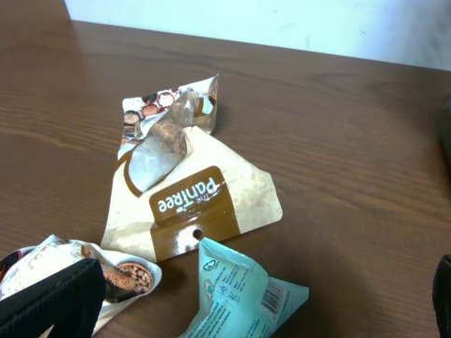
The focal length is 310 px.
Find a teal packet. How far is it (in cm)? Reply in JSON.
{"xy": [249, 300], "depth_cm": 18.4}
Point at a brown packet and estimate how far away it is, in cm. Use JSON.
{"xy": [191, 193], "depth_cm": 26.1}
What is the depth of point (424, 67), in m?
0.520
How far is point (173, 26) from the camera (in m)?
0.594
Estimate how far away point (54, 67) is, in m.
0.487
